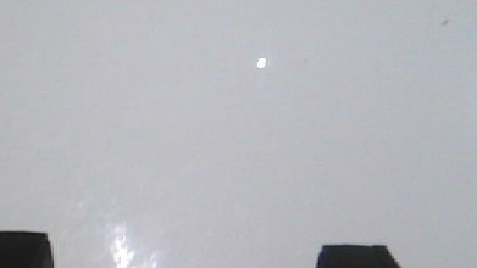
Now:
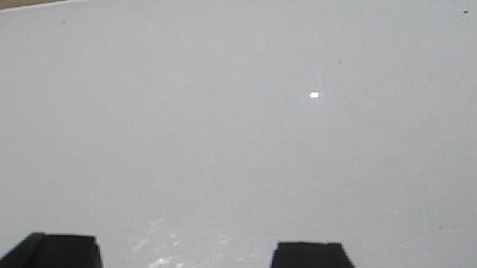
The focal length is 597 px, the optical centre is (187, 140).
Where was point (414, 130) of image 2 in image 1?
[378, 156]
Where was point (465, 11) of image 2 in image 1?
[442, 22]
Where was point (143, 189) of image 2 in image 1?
[64, 191]
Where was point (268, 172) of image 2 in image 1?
[212, 187]
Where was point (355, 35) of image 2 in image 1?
[323, 34]
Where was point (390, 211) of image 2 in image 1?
hidden
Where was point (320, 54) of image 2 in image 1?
[283, 50]
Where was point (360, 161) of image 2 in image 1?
[316, 186]
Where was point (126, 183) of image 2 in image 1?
[44, 181]
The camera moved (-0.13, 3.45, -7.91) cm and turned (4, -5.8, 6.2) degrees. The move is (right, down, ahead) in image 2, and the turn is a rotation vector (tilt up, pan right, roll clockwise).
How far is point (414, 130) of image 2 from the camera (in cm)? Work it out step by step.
In image 1: (378, 156)
Lens distortion: small
Without the rotation = (378, 156) rotated by (-4, 5.8, -6.2) degrees = (451, 174)
Parallax in y = 174 − 130 = 44 px
Pixels from centre = 174 − 140 = 34 px
Depth = (focal length × move down − pixels from centre × move ahead) ÷ parallax = (597 × 3.45 − 34 × (-7.91)) ÷ 44 = (2059.65 − (-268.94)) ÷ 44 = 2328.59 ÷ 44 = 52.9 cm
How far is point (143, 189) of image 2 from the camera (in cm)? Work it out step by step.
In image 1: (64, 191)
Lens distortion: small
Without the rotation = (64, 191) rotated by (-4, 5.8, -6.2) degrees = (133, 242)
Parallax in y = 242 − 189 = 53 px
Pixels from centre = 242 − 140 = 102 px
Depth = (focal length × move down − pixels from centre × move ahead) ÷ parallax = (597 × 3.45 − 102 × (-7.91)) ÷ 53 = (2059.65 − (-806.82)) ÷ 53 = 2866.47 ÷ 53 = 54.1 cm
